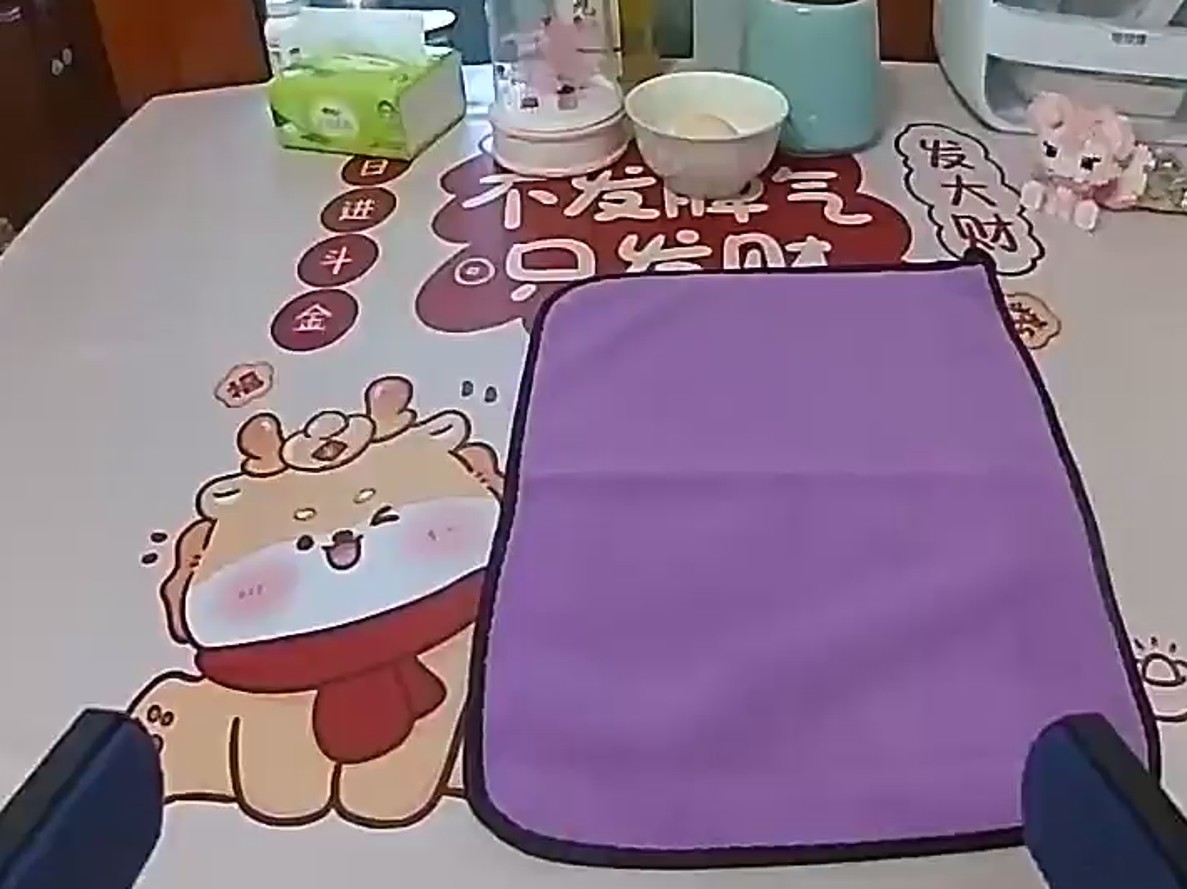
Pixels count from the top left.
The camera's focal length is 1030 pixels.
Want the pink plush toy farther from the image centre? Push it from which side, left or right?
(A) left
(B) right
A
To slide the teal kettle horizontally in the image until it touches the pink plush toy, which way does the teal kettle move, right or left?
(A) left
(B) right
B
In a vertically flipped version of this photo, is the teal kettle on the left or right?
(A) right
(B) left
A
